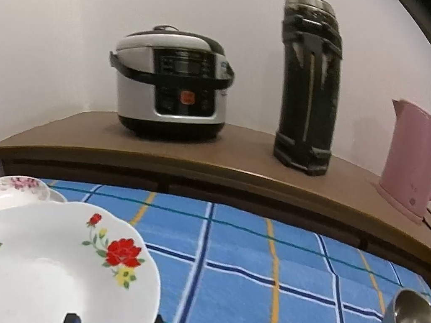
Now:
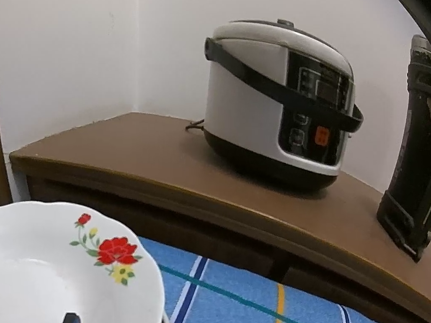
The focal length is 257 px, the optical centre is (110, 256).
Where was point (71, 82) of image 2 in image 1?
[30, 94]
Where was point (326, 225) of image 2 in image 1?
[197, 155]
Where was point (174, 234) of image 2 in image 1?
[92, 179]
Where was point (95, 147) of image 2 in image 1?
[46, 136]
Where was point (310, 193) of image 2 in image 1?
[198, 142]
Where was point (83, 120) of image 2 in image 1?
[42, 121]
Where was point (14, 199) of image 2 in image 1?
out of view
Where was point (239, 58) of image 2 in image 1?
[126, 62]
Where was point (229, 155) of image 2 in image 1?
[131, 126]
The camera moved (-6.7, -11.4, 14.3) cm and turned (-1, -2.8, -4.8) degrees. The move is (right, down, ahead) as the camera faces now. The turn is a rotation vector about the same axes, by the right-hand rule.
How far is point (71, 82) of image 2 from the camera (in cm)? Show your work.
In image 1: (30, 94)
Lens distortion: too large to triangulate
Depth by eye ≈ 36.7 cm
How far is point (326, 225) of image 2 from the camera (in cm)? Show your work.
In image 1: (197, 155)
Lens distortion: too large to triangulate
Depth by eye ≈ 19.6 cm
